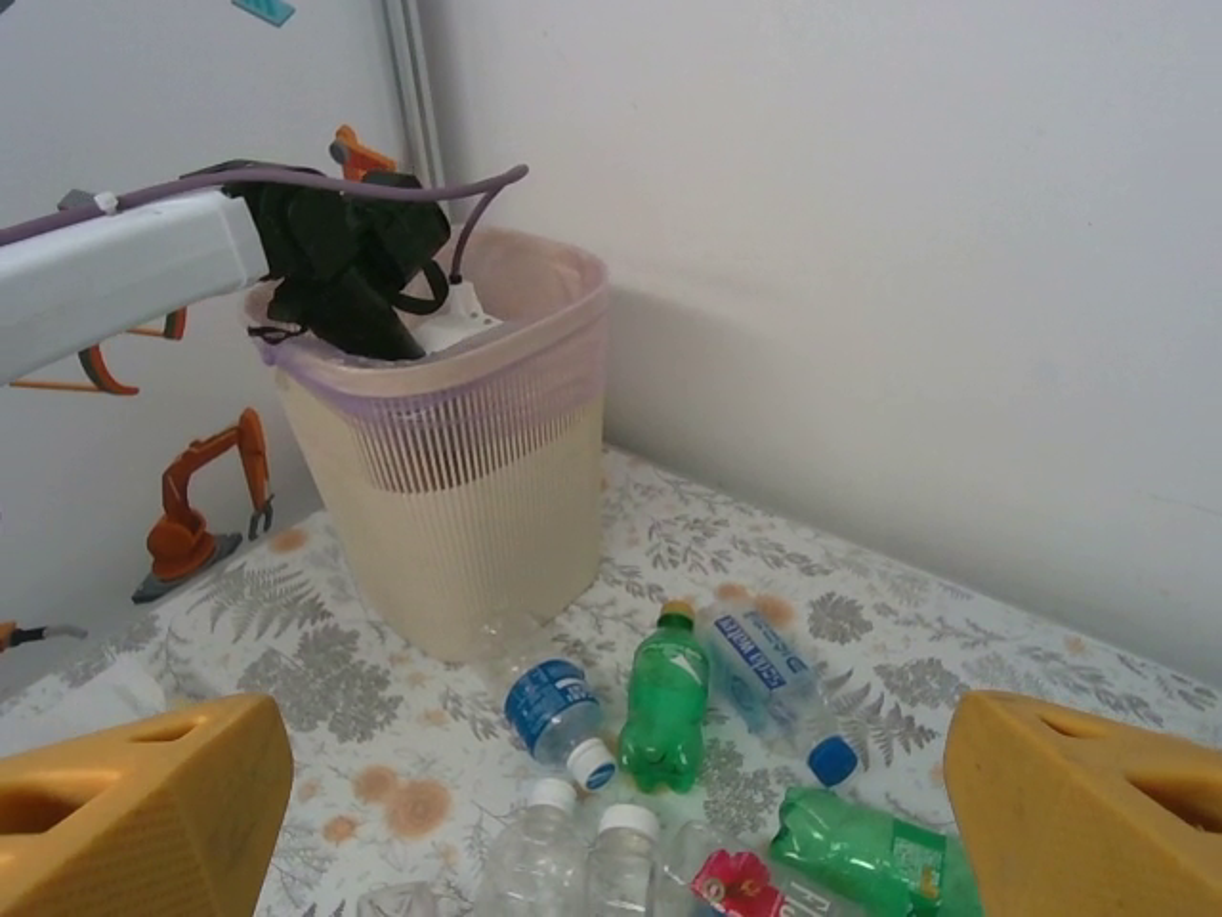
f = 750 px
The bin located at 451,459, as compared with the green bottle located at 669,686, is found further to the left in the image.
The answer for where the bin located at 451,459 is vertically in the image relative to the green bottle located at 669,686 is up.
